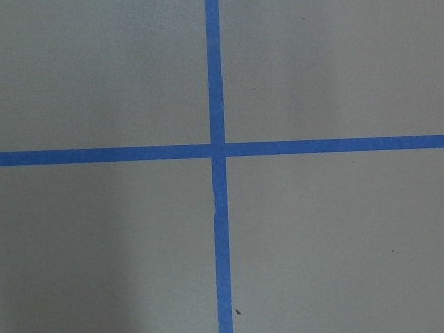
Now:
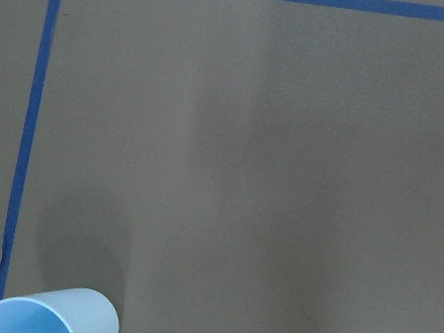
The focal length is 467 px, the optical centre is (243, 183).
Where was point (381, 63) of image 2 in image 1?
[14, 218]
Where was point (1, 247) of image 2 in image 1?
out of view
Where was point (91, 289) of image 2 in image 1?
out of view
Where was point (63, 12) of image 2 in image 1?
out of view
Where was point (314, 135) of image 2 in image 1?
out of view
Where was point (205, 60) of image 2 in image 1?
out of view
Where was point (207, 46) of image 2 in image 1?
out of view
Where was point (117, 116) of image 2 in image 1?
out of view
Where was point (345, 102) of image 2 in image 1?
out of view
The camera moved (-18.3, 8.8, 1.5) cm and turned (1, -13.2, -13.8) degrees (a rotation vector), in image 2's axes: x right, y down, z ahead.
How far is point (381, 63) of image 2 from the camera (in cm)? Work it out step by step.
In image 1: (14, 218)
Lens distortion: small
With the camera's turn undone = (14, 218) rotated by (-1, 13.2, 13.8) degrees = (132, 184)
Shift in x = 132 − 381 = -249 px
Pixels from centre = 132 − 243 = -111 px
Depth = (focal length × move right − pixels from centre × move ahead) / shift = (467 × (-18.3) − (-111) × 1.5) / (-249) = (-8546.1 − (-166.5)) / (-249) = -8379.6 / (-249) = 33.7 cm
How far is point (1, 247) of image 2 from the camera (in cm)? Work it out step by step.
In image 1: out of view, so can't triangulate
Estimated depth ≈ 37.3 cm
